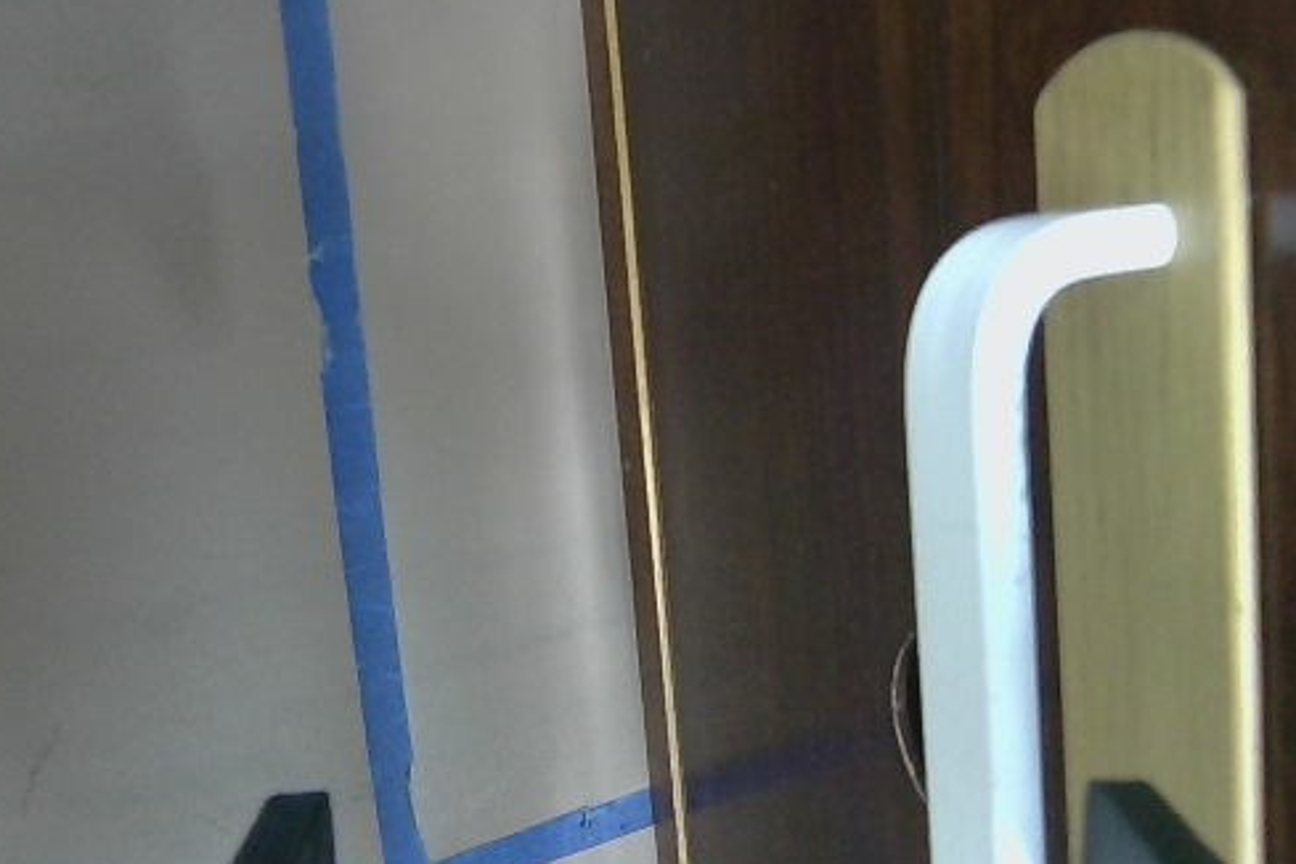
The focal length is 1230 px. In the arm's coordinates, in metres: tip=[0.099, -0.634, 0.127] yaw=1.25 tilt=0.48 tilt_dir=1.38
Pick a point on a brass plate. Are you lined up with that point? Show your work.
Brass plate: at (1143, 115)
Going straight down, the gripper lands at: (401, 608)
Gap right in the picture ≈ 0.044 m
Gap up in the picture ≈ 0.089 m
Picture right, in the arm's axes = (cos(yaw), sin(yaw)) = (cos(1.25), sin(1.25)) = (0.315, 0.949)
Picture up, in the arm's axes = (-sin(yaw), cos(yaw)) = (-0.949, 0.315)
Move = gap right × picture right + gap up × picture up = 0.044 × (0.315, 0.949) + 0.089 × (-0.949, 0.315) = (-0.071, 0.070) m
New position = tip + move = (0.099, -0.634) + (-0.071, 0.070) = (0.028, -0.564) m
Length of the move = √((-0.071)² + 0.070²) = 0.100 m
Lined up (within 0.02 m)? 0.100 ≥ 0.02, so no
